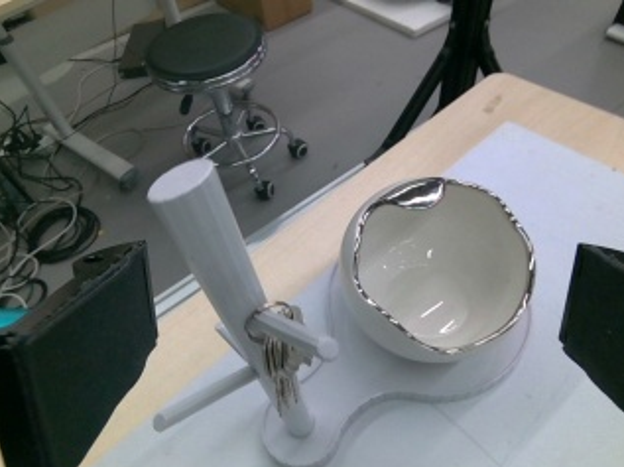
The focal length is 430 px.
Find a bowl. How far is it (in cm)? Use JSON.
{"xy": [437, 257], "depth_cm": 35.1}
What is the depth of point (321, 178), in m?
1.415
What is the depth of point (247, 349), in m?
0.181
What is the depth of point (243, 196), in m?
1.394
